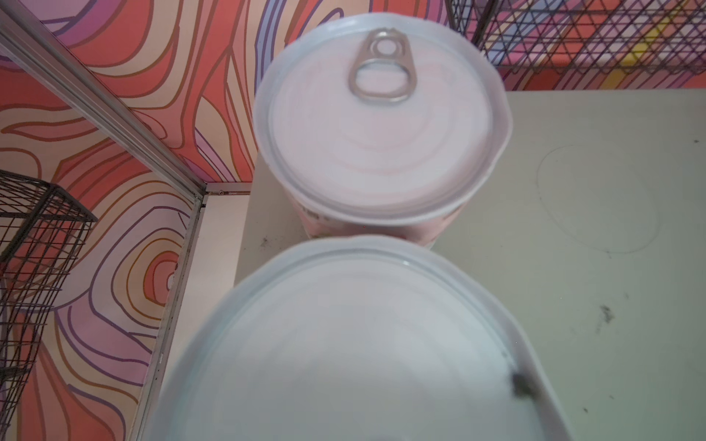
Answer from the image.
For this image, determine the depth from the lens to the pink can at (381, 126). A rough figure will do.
~7 centimetres
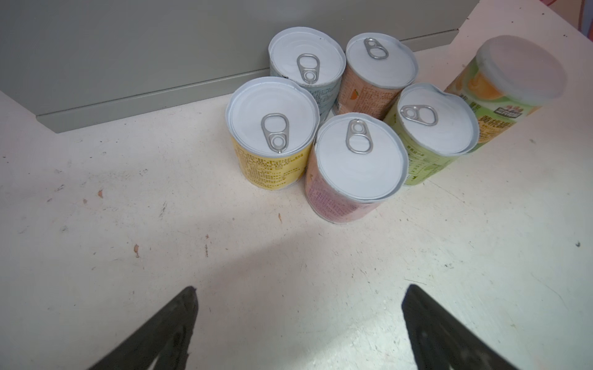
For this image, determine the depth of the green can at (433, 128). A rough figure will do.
~18 centimetres
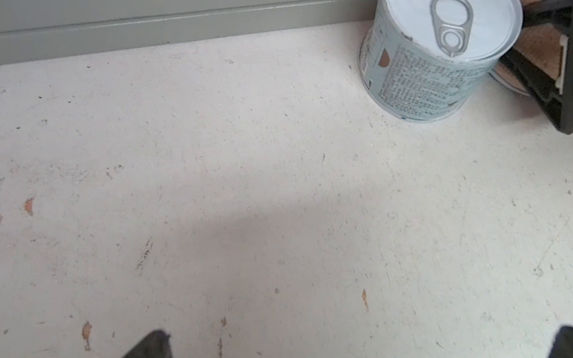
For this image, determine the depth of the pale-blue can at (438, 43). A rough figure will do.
~17 centimetres
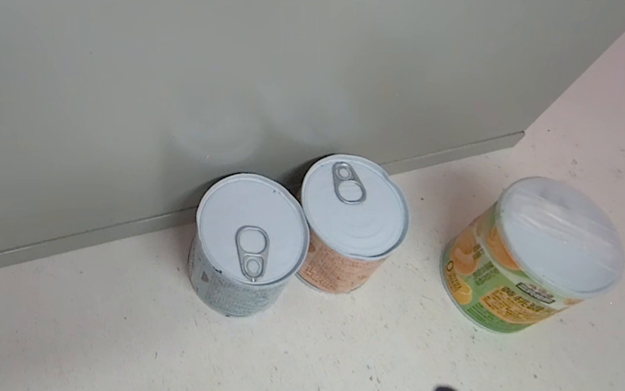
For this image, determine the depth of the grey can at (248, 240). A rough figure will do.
~33 centimetres
